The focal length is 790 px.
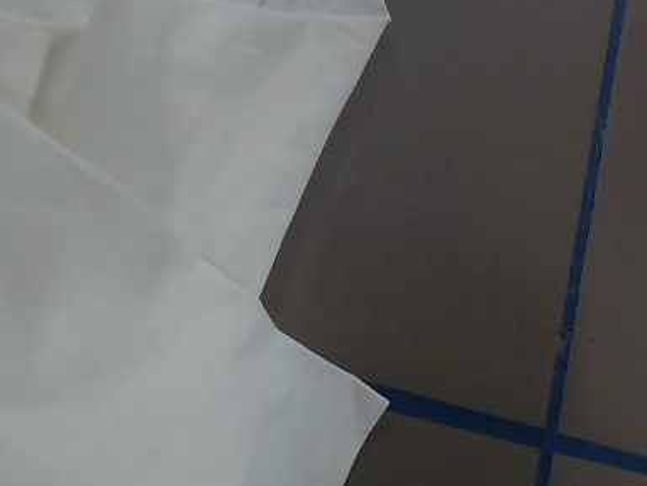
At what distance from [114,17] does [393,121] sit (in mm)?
130

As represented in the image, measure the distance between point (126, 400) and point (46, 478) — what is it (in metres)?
0.033

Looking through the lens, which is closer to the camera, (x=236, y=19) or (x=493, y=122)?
(x=236, y=19)

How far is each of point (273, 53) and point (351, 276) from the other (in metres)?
0.096

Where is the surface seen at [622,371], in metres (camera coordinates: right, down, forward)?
(0.169, 0.073, 0.433)

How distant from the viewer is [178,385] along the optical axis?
279mm

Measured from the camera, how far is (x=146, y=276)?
0.274m

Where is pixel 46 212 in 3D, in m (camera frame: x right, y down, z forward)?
(-0.087, -0.010, 0.259)

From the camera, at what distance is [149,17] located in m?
0.273

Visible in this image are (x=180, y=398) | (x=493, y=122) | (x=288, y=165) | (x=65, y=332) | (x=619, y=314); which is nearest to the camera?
(x=65, y=332)

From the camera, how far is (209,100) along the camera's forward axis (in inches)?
11.55

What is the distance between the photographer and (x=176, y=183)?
28.6 cm

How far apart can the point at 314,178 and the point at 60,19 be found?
0.109 meters

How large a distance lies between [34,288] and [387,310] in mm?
145

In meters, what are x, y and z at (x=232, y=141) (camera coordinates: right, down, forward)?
(-0.034, -0.038, 0.300)

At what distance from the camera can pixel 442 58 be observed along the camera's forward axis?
368 millimetres

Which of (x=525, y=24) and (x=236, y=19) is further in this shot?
(x=525, y=24)

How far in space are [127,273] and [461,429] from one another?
174mm

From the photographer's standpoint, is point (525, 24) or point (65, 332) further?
point (525, 24)

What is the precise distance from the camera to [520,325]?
1.272 ft

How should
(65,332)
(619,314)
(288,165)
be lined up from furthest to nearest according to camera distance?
1. (619,314)
2. (288,165)
3. (65,332)

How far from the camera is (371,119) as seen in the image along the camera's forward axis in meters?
0.342

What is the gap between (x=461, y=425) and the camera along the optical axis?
1.182 feet
